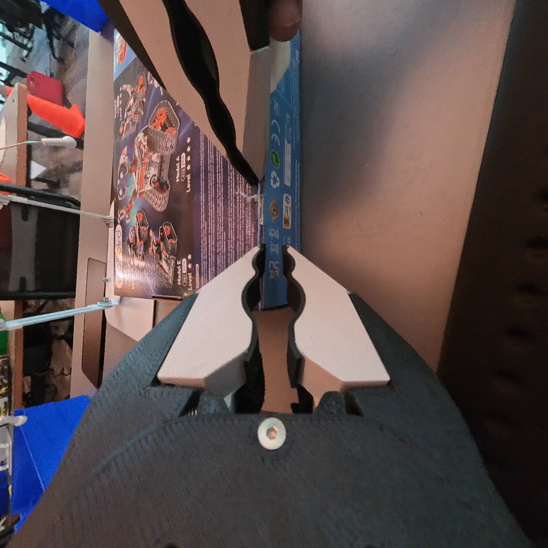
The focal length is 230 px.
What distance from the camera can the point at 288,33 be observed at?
0.110 meters

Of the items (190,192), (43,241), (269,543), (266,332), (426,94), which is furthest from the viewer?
(43,241)

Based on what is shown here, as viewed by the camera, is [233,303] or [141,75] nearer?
[233,303]

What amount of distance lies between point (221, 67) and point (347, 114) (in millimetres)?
112

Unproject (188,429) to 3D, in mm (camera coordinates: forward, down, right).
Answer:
(50, 34, -19)

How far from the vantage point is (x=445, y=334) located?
0.140m

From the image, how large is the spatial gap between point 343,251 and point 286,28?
0.129 meters

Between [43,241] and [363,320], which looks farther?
[43,241]

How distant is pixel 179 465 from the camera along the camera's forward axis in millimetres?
45

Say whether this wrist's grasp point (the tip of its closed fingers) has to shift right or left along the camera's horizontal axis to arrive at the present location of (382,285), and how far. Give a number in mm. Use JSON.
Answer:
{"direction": "right", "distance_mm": 76}

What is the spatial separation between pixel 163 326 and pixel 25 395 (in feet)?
6.766

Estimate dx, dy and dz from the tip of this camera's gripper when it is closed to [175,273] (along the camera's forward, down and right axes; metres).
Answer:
(0.053, 0.015, -0.087)

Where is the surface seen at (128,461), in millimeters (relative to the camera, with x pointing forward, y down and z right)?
(45, 37, -28)

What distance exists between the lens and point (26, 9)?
2.276m

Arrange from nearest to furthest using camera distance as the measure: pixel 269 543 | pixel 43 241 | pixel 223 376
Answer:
pixel 269 543 → pixel 223 376 → pixel 43 241

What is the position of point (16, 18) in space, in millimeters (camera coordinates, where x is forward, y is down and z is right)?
(2308, -2566, -2583)

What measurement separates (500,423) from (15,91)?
194.5cm

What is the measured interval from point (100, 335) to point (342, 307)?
52.7 cm

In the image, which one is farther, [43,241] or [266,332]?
[43,241]

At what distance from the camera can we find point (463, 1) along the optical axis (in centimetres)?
13.7

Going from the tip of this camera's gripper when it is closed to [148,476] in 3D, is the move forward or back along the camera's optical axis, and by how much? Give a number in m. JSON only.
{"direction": "back", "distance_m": 0.108}

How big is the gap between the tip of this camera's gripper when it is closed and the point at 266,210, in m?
0.028

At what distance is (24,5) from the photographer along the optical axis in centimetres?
225.7

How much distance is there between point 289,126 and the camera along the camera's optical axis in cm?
17.7

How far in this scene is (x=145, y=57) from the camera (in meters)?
0.117

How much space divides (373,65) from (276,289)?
0.577 feet

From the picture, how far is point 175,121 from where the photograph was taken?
0.662 ft
